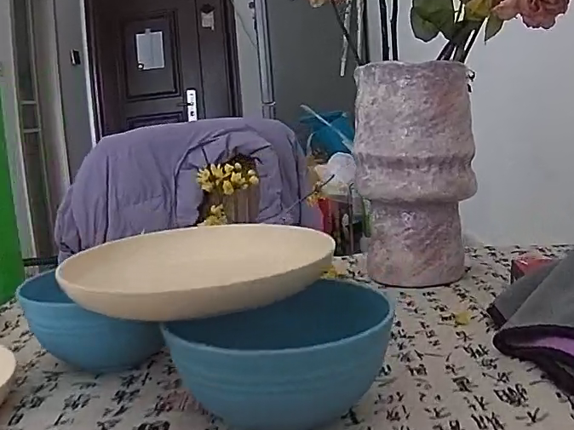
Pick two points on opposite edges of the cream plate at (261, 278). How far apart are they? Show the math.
Real size ≈ 18.4 cm
Edge pixels: (65, 291), (332, 251)
Apparent size = √((332 − 65)² + (291 − 251)²) = 270 px
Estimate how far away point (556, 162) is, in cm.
103.3
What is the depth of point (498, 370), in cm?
44.7
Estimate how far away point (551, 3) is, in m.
0.462
